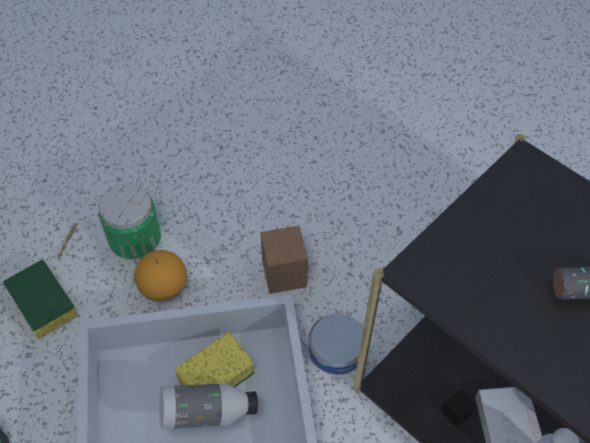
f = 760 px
How far from the sponge at pixel (x=41, y=299) is the box at pixel (x=284, y=259)? Measure in cm.
=> Straight line: 36.6 centimeters.
Please tell me the depth of the battery at pixel (x=587, y=282) as seen from the camera. Measure in cm.
=> I'd estimate 77.7 centimeters.
Report the depth value at the spot at pixel (x=27, y=396). Measure in cm.
=> Looks like 107.0 centimeters.
how far is it the battery at pixel (x=587, y=282) to the can at pixel (x=336, y=343)
Measure in cm.
=> Looks like 40.4 centimeters.
